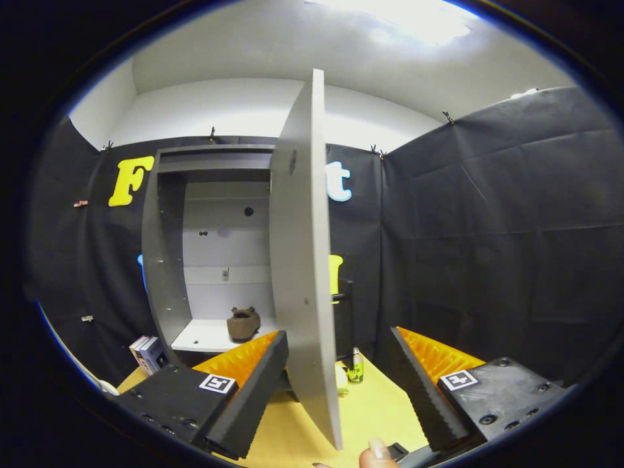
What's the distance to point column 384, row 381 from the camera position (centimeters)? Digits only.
61.0
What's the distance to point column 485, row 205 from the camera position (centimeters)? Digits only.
54.7
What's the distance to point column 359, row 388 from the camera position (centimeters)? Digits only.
58.4
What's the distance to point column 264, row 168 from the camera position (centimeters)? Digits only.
54.8
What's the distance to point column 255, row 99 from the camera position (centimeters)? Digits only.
108.1
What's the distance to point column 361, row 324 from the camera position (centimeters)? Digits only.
102.9
